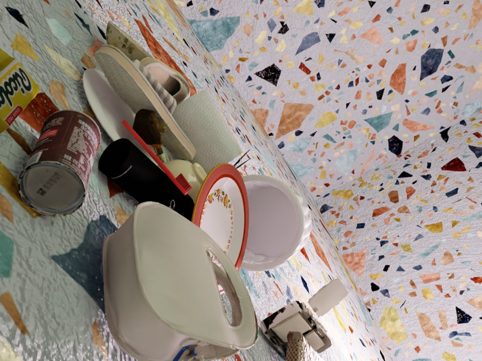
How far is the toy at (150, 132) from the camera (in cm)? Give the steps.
Opposite edges: (134, 120), (166, 159)
Real span parallel to the image plane ≈ 9.0 cm
Span in the image = √((166 − 134)² + (159 − 120)²) = 50 px
Focal length ≈ 460 px
Depth = focal length × real span / span in the image = 460 × 9.0 / 50 = 82.8 cm
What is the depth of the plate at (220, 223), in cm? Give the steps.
Opposite edges: (234, 166), (234, 266)
Real span parallel to the image plane ≈ 17.5 cm
Span in the image = 266 − 166 = 100 px
Depth = focal length × real span / span in the image = 460 × 17.5 / 100 = 80.5 cm
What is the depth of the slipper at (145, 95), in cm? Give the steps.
Opposite edges: (99, 48), (194, 157)
Real span parallel to the image plane ≈ 26.5 cm
Span in the image = √((194 − 99)² + (157 − 48)²) = 145 px
Depth = focal length × real span / span in the image = 460 × 26.5 / 145 = 84.1 cm
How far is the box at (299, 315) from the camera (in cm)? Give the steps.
Opposite edges: (265, 336), (348, 292)
Real span parallel to the image plane ≈ 19.1 cm
Span in the image = √((348 − 265)² + (336 − 292)²) = 94 px
Depth = focal length × real span / span in the image = 460 × 19.1 / 94 = 93.5 cm
